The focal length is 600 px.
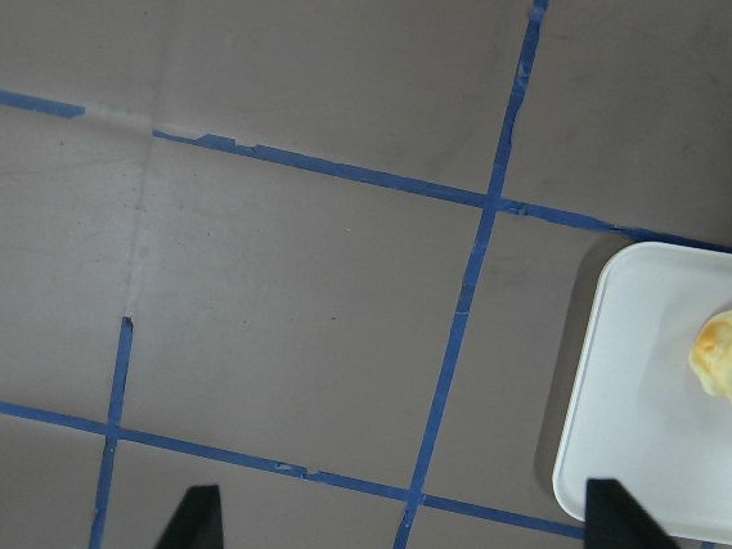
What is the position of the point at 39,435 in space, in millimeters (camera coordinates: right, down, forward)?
(-262, 129, 473)

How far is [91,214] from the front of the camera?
0.44 meters

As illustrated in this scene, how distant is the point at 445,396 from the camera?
460mm

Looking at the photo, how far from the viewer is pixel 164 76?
42.2cm

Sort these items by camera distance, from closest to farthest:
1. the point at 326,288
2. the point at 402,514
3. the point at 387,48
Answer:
the point at 387,48, the point at 326,288, the point at 402,514

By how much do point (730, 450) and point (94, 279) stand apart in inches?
19.81

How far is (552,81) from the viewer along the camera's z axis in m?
0.42

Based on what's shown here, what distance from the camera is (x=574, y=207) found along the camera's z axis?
0.43 metres

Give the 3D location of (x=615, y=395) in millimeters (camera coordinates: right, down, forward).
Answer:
(189, 92, 456)

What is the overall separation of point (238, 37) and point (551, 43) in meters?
0.22

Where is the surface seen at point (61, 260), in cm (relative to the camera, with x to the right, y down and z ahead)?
(-23.0, -1.1, 44.7)

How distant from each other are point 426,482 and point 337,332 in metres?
0.14

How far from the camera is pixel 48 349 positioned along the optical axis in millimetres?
460

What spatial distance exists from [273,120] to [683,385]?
36.3 centimetres

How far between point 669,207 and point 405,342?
213 mm

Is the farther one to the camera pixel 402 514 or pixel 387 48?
pixel 402 514

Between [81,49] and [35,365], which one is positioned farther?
[35,365]

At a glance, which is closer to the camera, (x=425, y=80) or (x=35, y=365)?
(x=425, y=80)

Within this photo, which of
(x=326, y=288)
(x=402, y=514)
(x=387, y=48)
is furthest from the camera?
(x=402, y=514)

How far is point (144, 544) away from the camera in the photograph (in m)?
0.49

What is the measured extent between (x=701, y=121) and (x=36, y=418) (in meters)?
0.55

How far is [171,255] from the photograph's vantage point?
444mm

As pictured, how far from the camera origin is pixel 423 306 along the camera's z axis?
0.45 m
